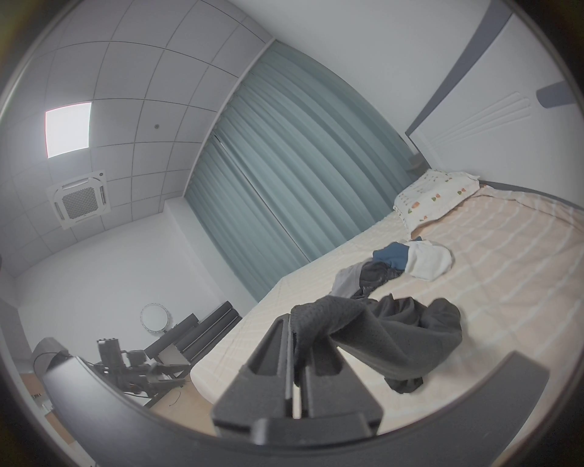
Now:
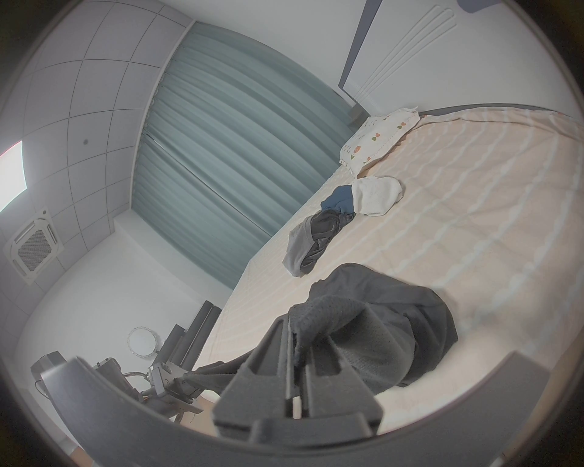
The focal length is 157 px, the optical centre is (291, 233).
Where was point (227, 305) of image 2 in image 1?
[249, 314]
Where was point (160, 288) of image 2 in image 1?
[189, 276]
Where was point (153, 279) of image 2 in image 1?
[185, 265]
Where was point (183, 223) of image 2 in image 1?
[228, 224]
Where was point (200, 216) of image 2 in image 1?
[247, 223]
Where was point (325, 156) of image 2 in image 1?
[380, 197]
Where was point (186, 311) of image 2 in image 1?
[205, 304]
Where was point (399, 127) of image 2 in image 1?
[459, 192]
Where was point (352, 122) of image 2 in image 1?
[412, 169]
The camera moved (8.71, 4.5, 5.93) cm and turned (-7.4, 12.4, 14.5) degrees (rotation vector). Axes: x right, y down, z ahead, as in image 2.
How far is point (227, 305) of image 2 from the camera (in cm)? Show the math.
Match in image 1: (249, 314)
Lens distortion: too large to triangulate
Depth ≈ 130.2 cm
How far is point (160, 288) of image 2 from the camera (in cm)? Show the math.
Match in image 1: (189, 276)
Lens distortion: too large to triangulate
Depth ≈ 223.3 cm
